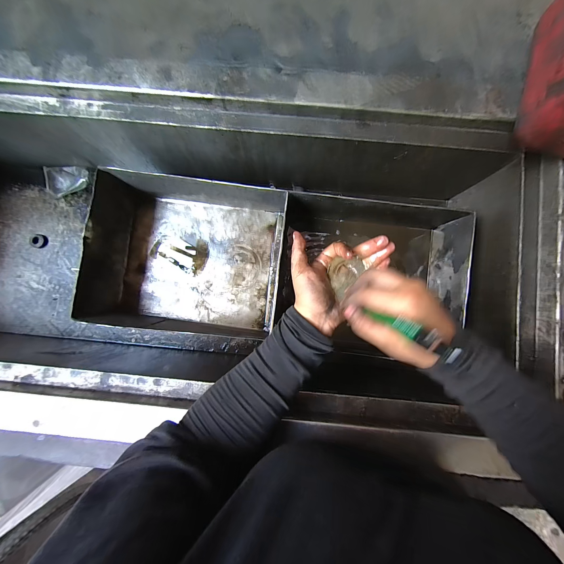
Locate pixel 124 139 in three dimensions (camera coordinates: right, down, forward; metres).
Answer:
(-0.278, -0.252, 0.427)

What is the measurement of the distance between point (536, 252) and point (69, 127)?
0.766 metres

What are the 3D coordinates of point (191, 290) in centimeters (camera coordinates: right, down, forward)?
(-20.0, 1.8, 53.2)

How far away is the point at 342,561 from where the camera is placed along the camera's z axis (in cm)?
14.6

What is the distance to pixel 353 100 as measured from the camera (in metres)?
0.345

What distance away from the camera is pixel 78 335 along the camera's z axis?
0.539 m

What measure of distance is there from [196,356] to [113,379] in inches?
6.72

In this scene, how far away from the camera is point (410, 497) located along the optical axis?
19.6 cm

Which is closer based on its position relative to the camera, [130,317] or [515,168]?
[515,168]

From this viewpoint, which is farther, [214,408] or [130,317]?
[130,317]

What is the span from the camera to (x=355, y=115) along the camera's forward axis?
35.7 cm

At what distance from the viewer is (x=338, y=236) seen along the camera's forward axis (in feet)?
1.756

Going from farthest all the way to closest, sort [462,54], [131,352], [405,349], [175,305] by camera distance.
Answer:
[175,305] → [131,352] → [462,54] → [405,349]

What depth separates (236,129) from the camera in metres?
0.378

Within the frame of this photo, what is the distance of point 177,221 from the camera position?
1.776ft

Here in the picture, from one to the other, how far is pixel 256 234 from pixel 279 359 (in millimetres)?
328

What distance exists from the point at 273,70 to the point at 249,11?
9.4cm

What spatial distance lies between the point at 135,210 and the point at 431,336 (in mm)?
595

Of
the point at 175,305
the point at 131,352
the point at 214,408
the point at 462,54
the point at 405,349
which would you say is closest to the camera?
the point at 405,349

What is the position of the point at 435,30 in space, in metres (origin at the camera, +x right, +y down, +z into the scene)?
(0.216, -0.353, 0.341)

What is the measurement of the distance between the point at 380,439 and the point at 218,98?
20.33 inches

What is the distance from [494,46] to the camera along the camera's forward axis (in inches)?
13.39

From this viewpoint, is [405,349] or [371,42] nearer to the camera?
[405,349]
